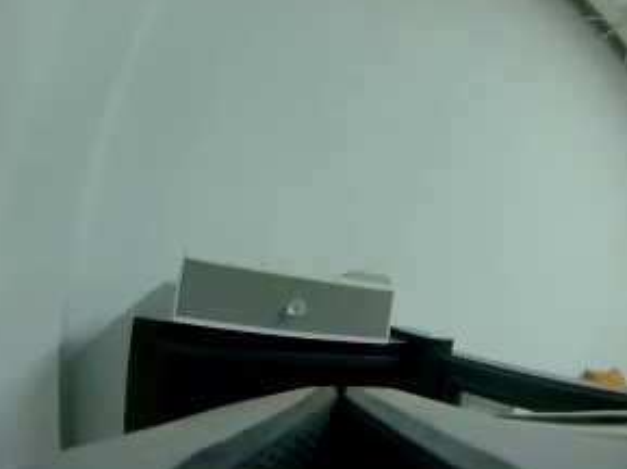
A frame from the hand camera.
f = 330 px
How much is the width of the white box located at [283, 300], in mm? 58
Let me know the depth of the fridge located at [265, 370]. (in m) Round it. 0.34
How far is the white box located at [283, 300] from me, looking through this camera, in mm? 336
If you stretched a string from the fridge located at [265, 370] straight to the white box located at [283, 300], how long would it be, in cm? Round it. 8
